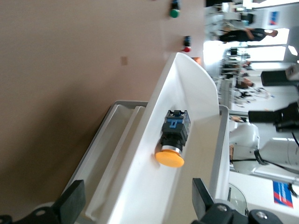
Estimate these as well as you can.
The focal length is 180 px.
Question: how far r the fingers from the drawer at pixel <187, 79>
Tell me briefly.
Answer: Something like 0.211 m.

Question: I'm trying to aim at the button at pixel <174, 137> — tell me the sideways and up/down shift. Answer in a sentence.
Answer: Move 0.043 m to the right and 0.020 m up to align with the button at pixel <174, 137>.

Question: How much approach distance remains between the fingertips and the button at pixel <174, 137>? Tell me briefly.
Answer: Looks like 0.098 m.

